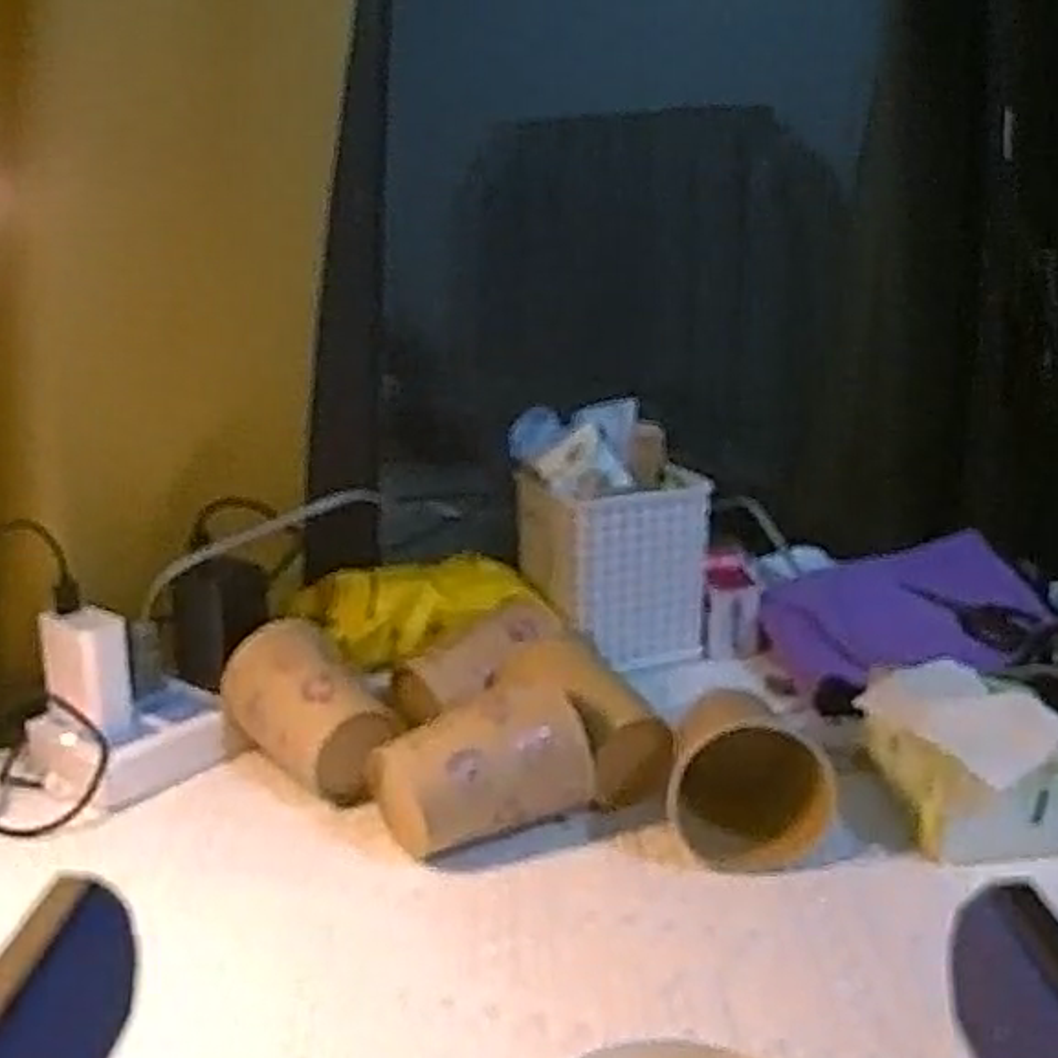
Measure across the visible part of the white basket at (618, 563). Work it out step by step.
True size ≈ 11.3 cm
Edge pixels: (523, 572), (703, 565)
Size in pixels = √((703 - 523)² + (572 - 565)²) = 180 px
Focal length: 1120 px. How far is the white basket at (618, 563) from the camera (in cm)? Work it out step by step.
Distance from the camera = focal length × true size / size in pixels = 1120 × 11.3 / 180 = 70.3 cm
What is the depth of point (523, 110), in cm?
77.2
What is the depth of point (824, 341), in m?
1.149
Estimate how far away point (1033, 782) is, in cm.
47.0
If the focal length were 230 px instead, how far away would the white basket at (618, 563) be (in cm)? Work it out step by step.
Distance from the camera = focal length × true size / size in pixels = 230 × 11.3 / 180 = 14.4 cm
